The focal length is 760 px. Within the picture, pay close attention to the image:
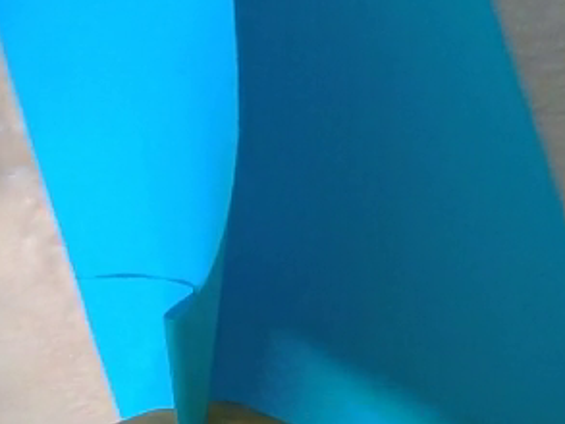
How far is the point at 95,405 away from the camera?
169 mm

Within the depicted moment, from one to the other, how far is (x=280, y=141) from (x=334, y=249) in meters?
0.014

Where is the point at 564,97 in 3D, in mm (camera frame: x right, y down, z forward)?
(25, -10, 71)

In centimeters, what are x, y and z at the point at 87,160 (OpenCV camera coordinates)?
(-3.5, -0.9, 13.2)

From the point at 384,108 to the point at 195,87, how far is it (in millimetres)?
33

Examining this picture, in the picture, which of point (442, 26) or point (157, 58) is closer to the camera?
point (442, 26)

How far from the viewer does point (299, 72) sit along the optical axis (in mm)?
86

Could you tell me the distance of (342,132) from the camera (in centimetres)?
8.4

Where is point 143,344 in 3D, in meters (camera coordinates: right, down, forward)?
(-0.026, 0.024, 0.139)

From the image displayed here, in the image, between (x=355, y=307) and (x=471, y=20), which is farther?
(x=355, y=307)

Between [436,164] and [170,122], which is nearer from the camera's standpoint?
[436,164]

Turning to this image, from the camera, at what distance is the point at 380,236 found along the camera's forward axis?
0.086 m

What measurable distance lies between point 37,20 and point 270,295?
67mm

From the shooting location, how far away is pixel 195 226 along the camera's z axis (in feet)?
0.373

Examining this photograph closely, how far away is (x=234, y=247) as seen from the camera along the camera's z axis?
0.337 feet

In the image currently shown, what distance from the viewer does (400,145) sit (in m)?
0.080

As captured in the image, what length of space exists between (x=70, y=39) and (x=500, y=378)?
8.4 centimetres

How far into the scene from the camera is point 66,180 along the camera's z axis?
0.140m

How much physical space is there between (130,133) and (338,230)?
4.5 cm

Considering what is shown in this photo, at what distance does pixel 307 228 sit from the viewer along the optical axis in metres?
0.092

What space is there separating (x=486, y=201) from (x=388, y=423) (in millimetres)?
34
